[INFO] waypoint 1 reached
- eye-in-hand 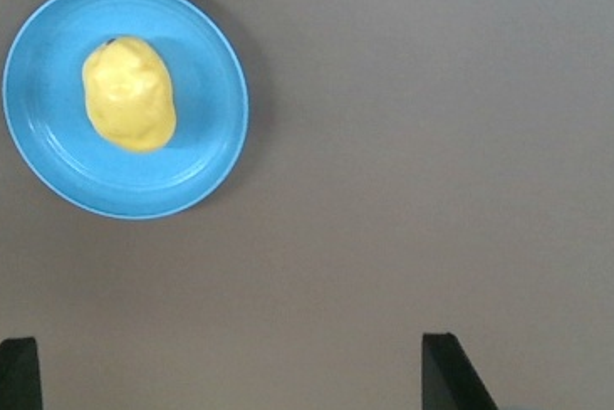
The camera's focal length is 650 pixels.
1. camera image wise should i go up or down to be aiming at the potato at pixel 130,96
up
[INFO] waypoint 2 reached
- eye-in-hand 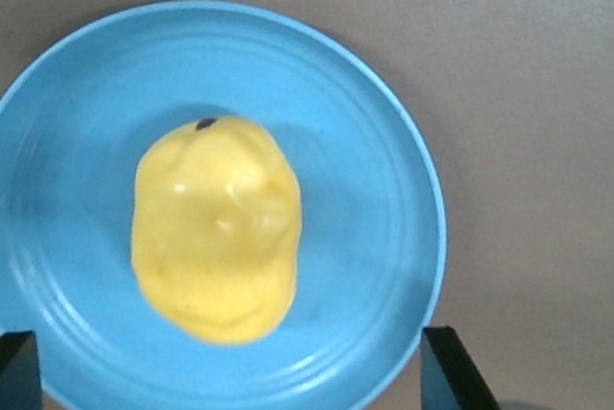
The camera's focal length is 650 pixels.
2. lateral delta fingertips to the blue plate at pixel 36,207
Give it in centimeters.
9.0 cm left
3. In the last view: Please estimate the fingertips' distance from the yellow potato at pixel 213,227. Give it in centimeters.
approx. 6.9 cm
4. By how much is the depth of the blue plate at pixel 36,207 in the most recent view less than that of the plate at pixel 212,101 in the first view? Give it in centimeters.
24.3 cm
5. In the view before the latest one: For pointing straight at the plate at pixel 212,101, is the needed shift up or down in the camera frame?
up
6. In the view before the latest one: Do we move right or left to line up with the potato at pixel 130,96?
left
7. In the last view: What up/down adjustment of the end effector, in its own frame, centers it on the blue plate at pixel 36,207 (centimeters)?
0.5 cm up
